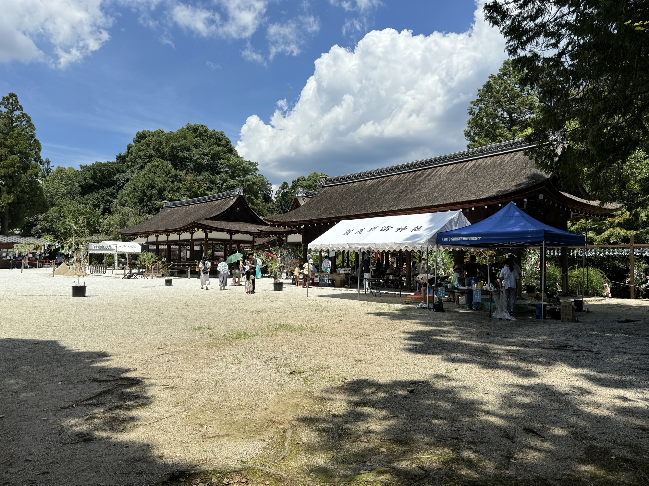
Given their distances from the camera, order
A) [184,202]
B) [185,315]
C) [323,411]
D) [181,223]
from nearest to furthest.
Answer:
1. [323,411]
2. [185,315]
3. [181,223]
4. [184,202]

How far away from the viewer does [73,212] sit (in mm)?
44625

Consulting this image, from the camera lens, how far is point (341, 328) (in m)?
9.04

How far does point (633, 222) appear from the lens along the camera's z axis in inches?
446

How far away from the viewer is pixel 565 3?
9.41m

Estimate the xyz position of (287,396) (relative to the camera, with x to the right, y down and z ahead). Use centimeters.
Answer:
(-40, 166, 463)

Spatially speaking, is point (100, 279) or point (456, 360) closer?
point (456, 360)

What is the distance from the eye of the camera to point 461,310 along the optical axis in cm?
1252

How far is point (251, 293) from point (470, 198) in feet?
30.9

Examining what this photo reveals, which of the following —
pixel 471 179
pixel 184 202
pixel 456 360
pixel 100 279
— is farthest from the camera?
pixel 184 202

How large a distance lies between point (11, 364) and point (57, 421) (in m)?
2.77

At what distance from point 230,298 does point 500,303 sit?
29.4ft

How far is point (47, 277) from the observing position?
87.9ft

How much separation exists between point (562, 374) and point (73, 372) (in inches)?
248

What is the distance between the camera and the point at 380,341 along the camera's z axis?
25.3ft

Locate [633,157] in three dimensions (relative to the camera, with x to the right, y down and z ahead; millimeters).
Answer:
(13681, -3785, 19016)

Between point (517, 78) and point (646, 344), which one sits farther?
point (517, 78)

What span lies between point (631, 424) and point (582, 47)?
326 inches

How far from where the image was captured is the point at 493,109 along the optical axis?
109ft

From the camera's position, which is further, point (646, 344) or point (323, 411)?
point (646, 344)

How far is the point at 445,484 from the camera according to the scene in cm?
283

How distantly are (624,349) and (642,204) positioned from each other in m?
5.74

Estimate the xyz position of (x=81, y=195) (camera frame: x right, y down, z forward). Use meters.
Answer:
(-32.14, -6.33, 56.84)
